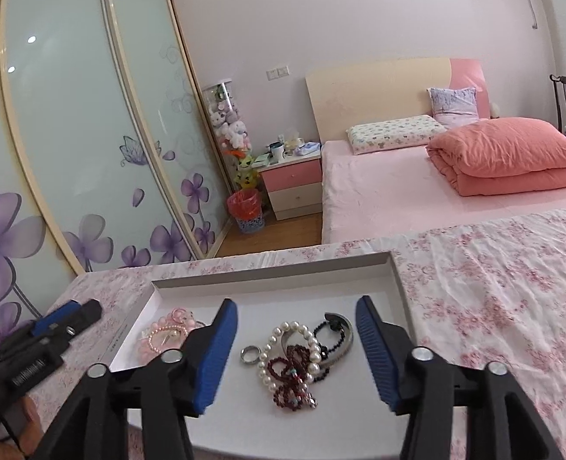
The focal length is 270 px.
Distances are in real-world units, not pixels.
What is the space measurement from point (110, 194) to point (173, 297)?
108.0 centimetres

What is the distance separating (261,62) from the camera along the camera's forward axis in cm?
184.0

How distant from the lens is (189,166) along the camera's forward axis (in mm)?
1817

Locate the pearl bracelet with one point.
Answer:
(286, 353)

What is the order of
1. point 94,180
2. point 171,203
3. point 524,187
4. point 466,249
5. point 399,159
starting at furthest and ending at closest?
1. point 171,203
2. point 399,159
3. point 94,180
4. point 524,187
5. point 466,249

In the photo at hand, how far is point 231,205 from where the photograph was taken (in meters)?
2.033

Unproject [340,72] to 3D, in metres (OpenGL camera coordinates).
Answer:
(0.419, 1.191, -1.754)

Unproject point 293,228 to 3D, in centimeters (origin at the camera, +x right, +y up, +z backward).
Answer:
(7.7, 0.8, -198.1)

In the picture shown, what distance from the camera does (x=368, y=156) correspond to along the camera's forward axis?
1.529 metres

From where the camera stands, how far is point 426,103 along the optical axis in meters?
1.714

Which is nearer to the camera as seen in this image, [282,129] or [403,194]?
[403,194]

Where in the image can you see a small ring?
(249, 355)

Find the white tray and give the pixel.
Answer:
[394,284]

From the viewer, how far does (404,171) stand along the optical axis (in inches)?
48.78

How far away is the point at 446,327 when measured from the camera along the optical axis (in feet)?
0.672

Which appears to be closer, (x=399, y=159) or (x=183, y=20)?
(x=399, y=159)

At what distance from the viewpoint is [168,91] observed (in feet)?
5.330

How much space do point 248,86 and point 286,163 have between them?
760 mm

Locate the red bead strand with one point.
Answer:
(291, 381)

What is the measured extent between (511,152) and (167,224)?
180.8 centimetres

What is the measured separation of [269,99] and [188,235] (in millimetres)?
1240
